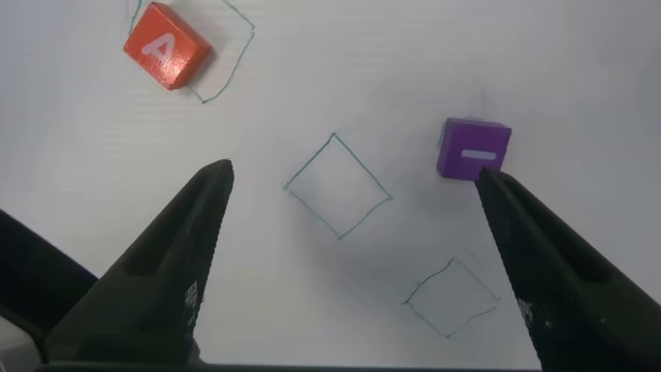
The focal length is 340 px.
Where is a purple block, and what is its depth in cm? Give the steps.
Position in the image: (473, 145)
Edge pixels: (441, 145), (504, 155)
Apparent span = sqrt((504 - 441)^2 + (155 - 145)^2) = 64 px
Physical span ≈ 3.1 cm
Depth = focal length * physical span / apparent span = 340 * 3.1 / 64 = 16.5 cm
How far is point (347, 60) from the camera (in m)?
0.174
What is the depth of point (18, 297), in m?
0.260
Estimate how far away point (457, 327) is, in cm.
23.5
